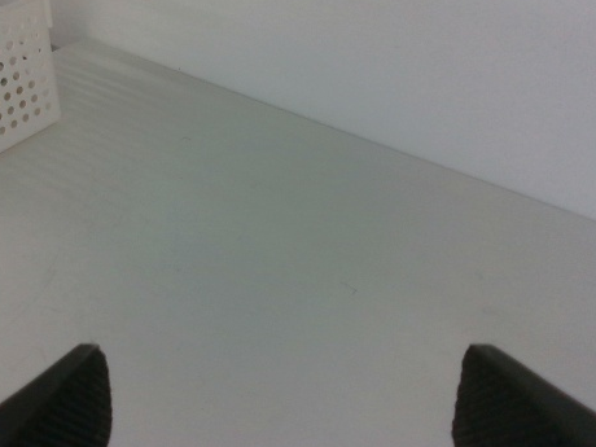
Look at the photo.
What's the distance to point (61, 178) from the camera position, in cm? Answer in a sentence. The camera sees point (61, 178) at a depth of 59.7 centimeters.
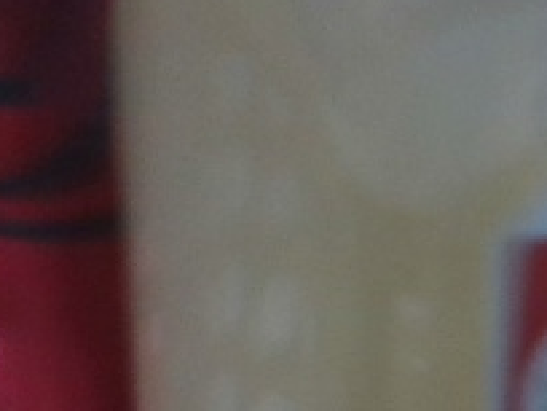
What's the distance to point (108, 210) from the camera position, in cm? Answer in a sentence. The camera sees point (108, 210) at a depth of 16.8 centimeters.
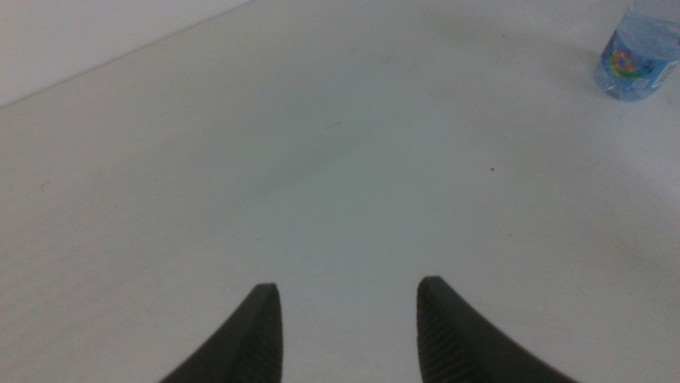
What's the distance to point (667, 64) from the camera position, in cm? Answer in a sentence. The camera sees point (667, 64) at a depth of 43.2 centimeters.
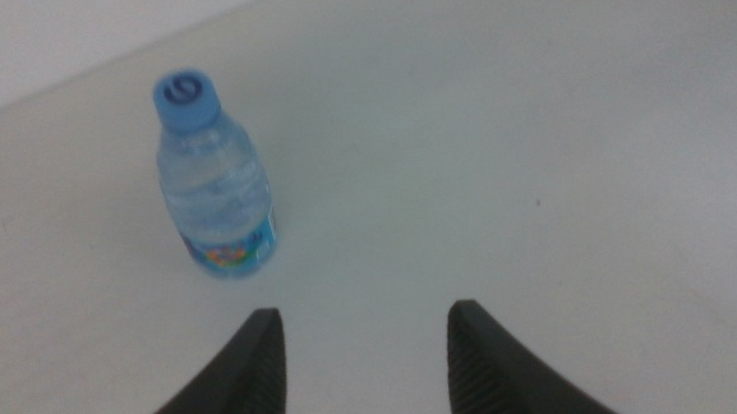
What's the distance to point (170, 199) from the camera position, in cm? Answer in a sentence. The camera sees point (170, 199) at a depth of 33.0 centimeters.
